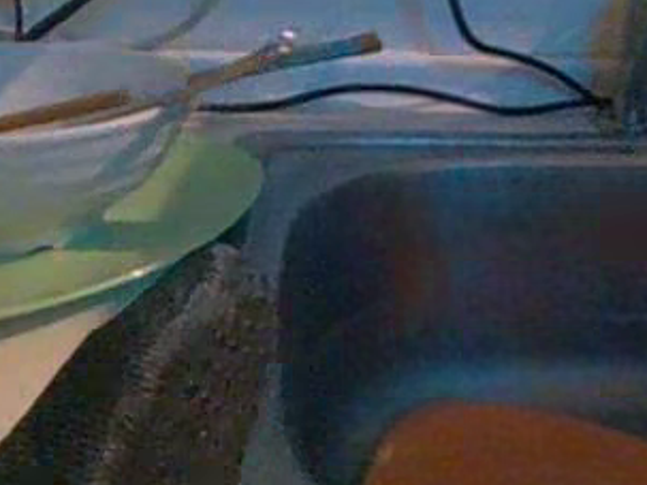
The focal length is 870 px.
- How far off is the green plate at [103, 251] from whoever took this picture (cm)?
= 38.6
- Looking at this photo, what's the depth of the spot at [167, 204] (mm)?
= 426
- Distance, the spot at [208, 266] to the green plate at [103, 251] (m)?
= 0.301
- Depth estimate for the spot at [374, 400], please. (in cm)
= 52.5
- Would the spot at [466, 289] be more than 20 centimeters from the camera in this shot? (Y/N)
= Y
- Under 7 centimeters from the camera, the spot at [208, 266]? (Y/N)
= N
